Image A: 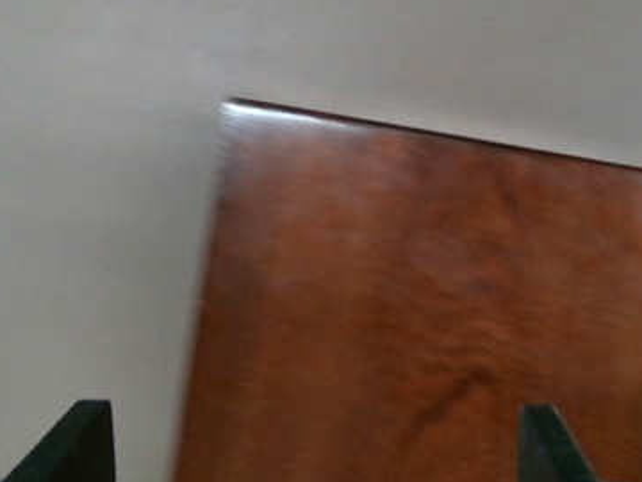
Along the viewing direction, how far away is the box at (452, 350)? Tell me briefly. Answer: Looks like 35 cm.
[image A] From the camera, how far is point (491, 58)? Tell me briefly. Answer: About 53 cm.
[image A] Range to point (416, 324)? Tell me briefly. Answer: Its depth is about 36 cm.
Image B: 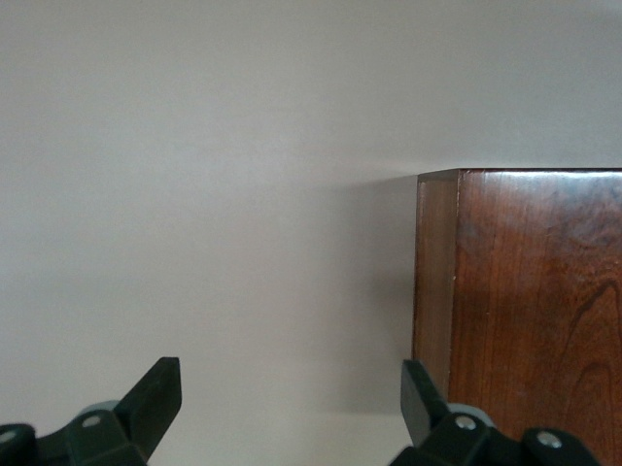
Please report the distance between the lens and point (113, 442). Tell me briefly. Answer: 10 cm from the camera.
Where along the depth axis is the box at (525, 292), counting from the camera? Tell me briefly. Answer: The box at (525, 292) sits about 39 cm away.
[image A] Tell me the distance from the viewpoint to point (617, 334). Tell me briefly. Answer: I'd estimate 33 cm.
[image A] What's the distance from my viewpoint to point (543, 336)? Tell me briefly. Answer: The depth is 34 cm.
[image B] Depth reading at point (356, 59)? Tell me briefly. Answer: About 57 cm.
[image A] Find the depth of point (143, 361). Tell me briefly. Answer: About 64 cm.
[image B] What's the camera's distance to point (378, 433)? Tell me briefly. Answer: Looks like 65 cm.
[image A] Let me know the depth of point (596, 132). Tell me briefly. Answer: 52 cm or so.
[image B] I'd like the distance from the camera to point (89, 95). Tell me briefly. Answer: Its depth is about 61 cm.
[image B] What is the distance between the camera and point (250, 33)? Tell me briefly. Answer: Estimated at 58 cm.
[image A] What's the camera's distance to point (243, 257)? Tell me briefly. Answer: The camera is 38 cm from point (243, 257).
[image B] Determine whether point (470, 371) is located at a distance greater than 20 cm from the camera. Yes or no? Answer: Yes.
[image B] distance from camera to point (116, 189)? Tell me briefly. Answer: Close to 63 cm.
